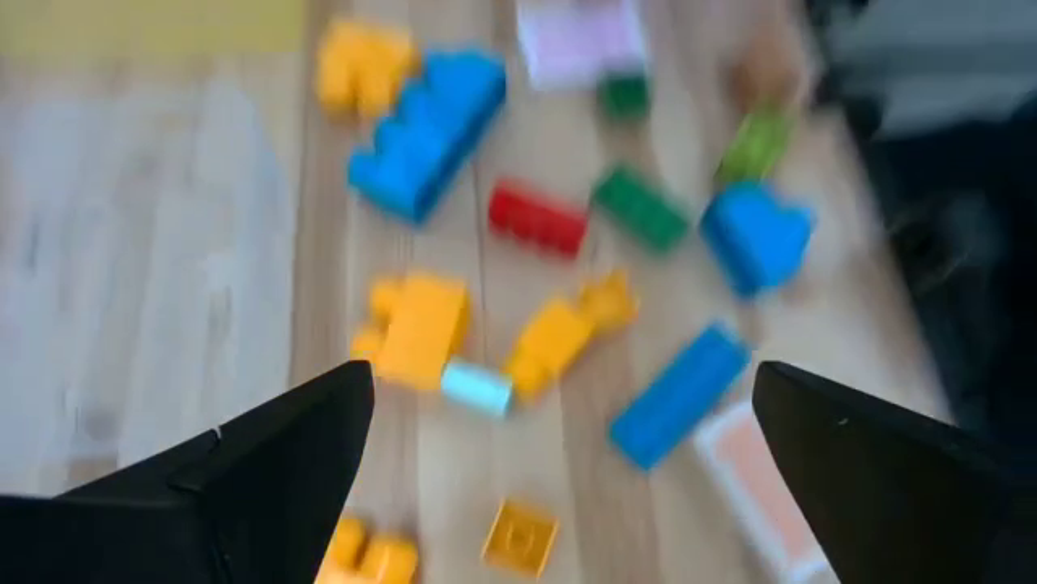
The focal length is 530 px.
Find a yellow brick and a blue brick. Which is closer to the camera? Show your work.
Yellow brick: pixel (524, 532), depth ≈ 27.5 cm
Blue brick: pixel (686, 390), depth ≈ 31.1 cm
Depths: 27.5 < 31.1
Closer: yellow brick
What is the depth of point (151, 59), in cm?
40.2
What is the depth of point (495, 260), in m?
0.349
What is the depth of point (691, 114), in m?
0.393
